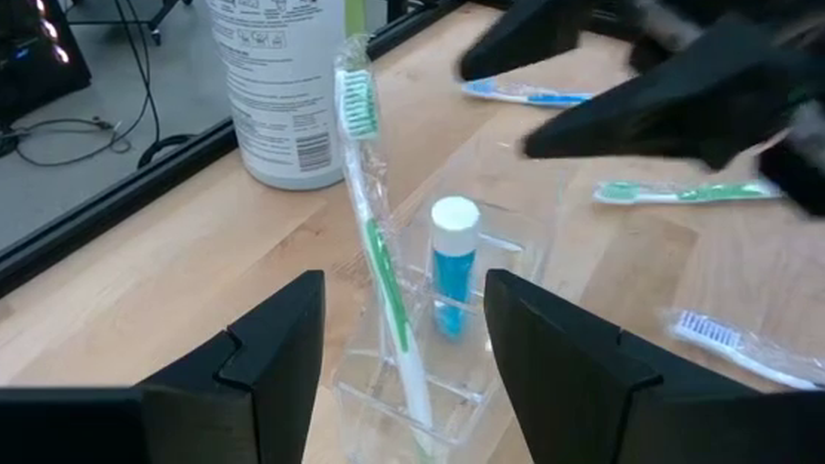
In the gripper's forward direction, the gap from the tips to the green toothbrush at x=370, y=212 measures ninety-eight millimetres.
Compared with the jaws, the blue tube at x=450, y=260 is off to the right.
With respect to the gripper tips, the lateral displacement of the green toothbrush at x=370, y=212 is five millimetres left.
In the gripper's forward direction, the gap from the tips to the blue tube at x=450, y=260 measures one hundred seventeen millimetres.
